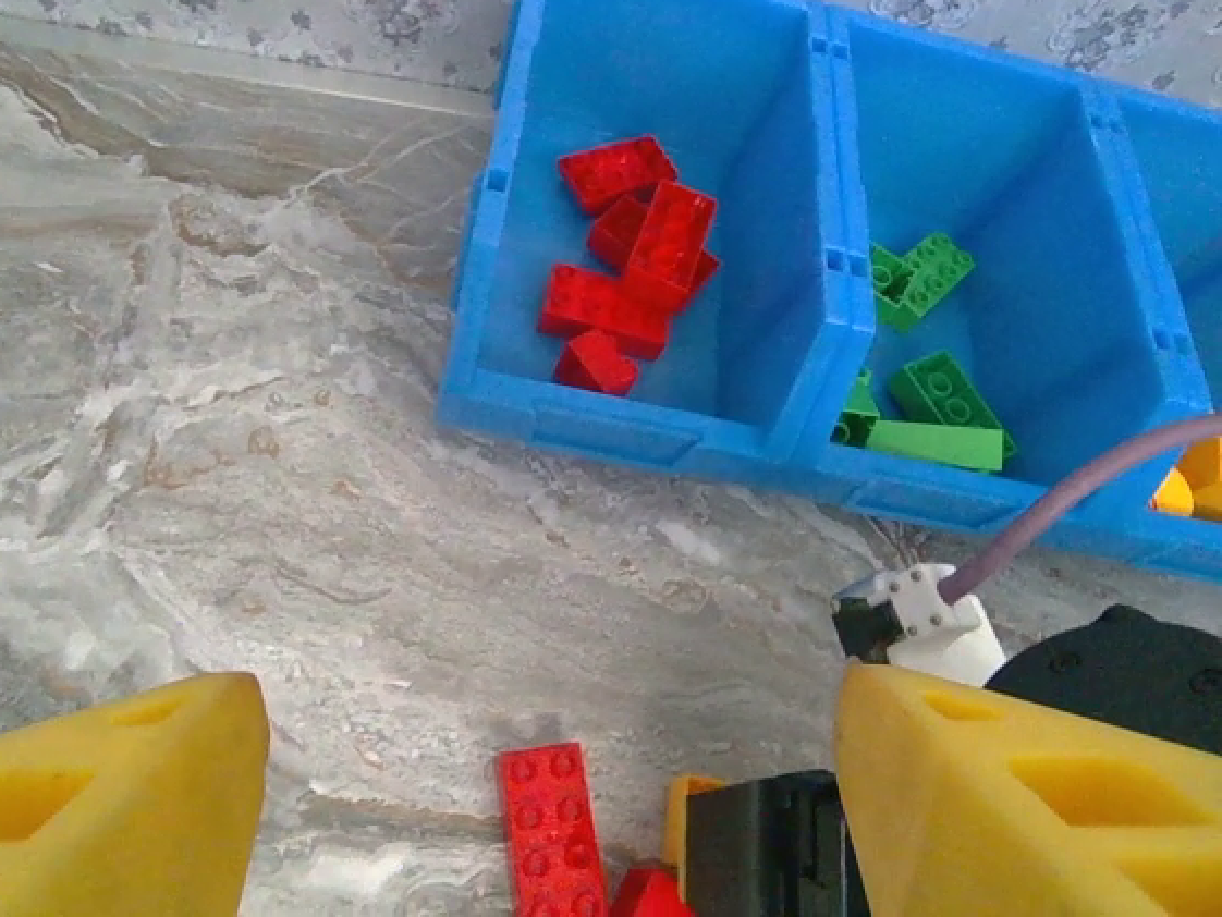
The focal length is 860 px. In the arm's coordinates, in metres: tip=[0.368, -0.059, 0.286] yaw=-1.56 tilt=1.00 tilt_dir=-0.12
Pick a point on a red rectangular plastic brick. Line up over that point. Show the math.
Red rectangular plastic brick: at (663, 262)
Where the gripper would land: (399, 852)
Gap right in the image: about 0.103 m
Gap up in the image: about 0.257 m
Image right, in the arm's axes = (cos(yaw), sin(yaw)) = (cos(-1.56), sin(-1.56)) = (0.011, -1.000)
Image up, in the arm's axes = (-sin(yaw), cos(yaw)) = (1.000, 0.011)
Move = gap right * image right + gap up * image up = 0.103 * (0.011, -1.000) + 0.257 * (1.000, 0.011) = (0.258, -0.100) m
Target = tip + move = (0.368, -0.059) + (0.258, -0.100) = (0.626, -0.159) m
Length of the move = sqrt(0.258^2 + (-0.100)^2) = 0.277 m
Already lined up (within 0.02 m)? 0.277 >= 0.02, so no
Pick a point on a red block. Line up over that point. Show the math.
Red block: at (552, 839)
Where the gripper would land: (399, 852)
Gap right in the image: about 0.054 m
Gap up in the image: about 0.004 m
Image right, in the arm's axes = (cos(yaw), sin(yaw)) = (cos(-1.56), sin(-1.56)) = (0.011, -1.000)
Image up, in the arm's axes = (-sin(yaw), cos(yaw)) = (1.000, 0.011)
Move = gap right * image right + gap up * image up = 0.054 * (0.011, -1.000) + 0.004 * (1.000, 0.011) = (0.005, -0.054) m
Target = tip + move = (0.368, -0.059) + (0.005, -0.054) = (0.373, -0.113) m
Length of the move = sqrt(0.005^2 + (-0.054)^2) = 0.054 m
Already lined up (within 0.02 m)? 0.054 >= 0.02, so no
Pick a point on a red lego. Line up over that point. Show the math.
Red lego: at (584, 301)
Where the gripper would land: (399, 852)
Gap right in the image: about 0.068 m
Gap up in the image: about 0.242 m
Image right, in the arm's axes = (cos(yaw), sin(yaw)) = (cos(-1.56), sin(-1.56)) = (0.011, -1.000)
Image up, in the arm's axes = (-sin(yaw), cos(yaw)) = (1.000, 0.011)
Move = gap right * image right + gap up * image up = 0.068 * (0.011, -1.000) + 0.242 * (1.000, 0.011) = (0.243, -0.065) m
Target = tip + move = (0.368, -0.059) + (0.243, -0.065) = (0.611, -0.124) m
Length of the move = sqrt(0.243^2 + (-0.065)^2) = 0.252 m
Already lined up (within 0.02 m)? 0.252 >= 0.02, so no
